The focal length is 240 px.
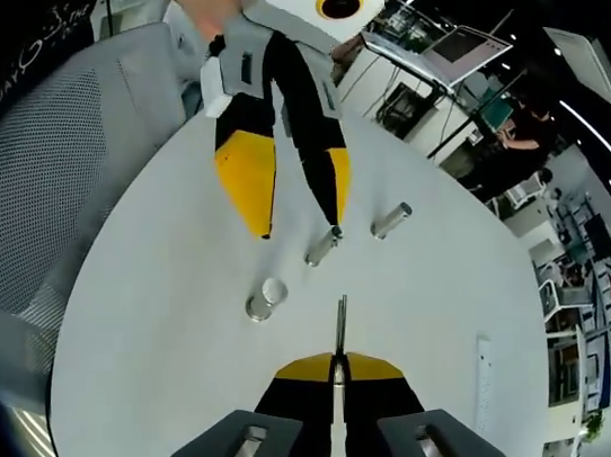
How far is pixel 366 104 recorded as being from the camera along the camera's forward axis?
5.626ft

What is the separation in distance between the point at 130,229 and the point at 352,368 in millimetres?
242

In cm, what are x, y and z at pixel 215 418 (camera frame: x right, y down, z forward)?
(-8.3, 16.0, 14.7)

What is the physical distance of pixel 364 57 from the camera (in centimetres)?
145.2

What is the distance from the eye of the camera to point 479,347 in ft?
0.977

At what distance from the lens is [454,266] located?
0.373 metres

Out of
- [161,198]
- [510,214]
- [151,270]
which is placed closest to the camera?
[151,270]

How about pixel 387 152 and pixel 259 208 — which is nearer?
pixel 259 208

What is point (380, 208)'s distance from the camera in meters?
0.361

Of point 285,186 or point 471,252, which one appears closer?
point 285,186

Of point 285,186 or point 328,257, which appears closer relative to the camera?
point 328,257

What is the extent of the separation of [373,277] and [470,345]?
0.229 m

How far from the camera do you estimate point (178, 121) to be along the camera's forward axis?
292 millimetres

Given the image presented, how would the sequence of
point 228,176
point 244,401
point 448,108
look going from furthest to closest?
point 448,108 → point 244,401 → point 228,176

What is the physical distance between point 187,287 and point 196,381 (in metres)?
0.087

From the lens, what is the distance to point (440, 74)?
49.0cm

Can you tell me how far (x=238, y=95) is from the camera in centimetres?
9.2

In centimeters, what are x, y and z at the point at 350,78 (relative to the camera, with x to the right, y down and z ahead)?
(32.2, -121.3, 161.6)

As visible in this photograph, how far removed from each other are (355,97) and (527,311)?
1.835m

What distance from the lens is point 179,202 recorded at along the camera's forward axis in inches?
9.46

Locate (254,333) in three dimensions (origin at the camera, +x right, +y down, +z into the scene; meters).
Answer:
(-0.049, 0.096, 0.203)

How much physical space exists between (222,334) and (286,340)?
6.2cm

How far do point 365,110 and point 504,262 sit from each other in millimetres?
1660
